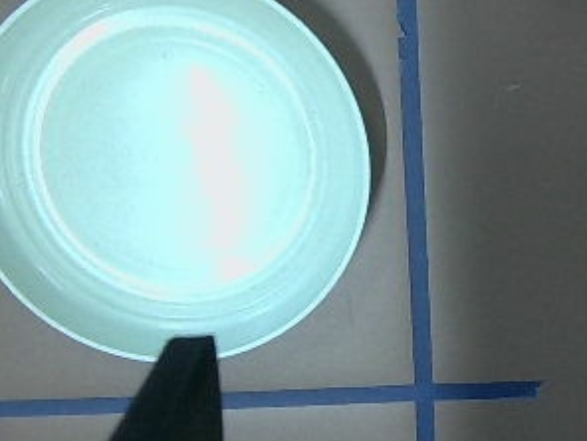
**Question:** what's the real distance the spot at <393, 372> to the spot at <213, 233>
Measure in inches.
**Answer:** 4.7

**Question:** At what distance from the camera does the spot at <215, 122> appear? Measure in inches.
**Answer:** 18.2

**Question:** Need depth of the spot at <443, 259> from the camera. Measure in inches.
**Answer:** 18.7

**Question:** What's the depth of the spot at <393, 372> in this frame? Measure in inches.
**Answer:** 19.6

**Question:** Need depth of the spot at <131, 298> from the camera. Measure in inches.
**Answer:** 19.4

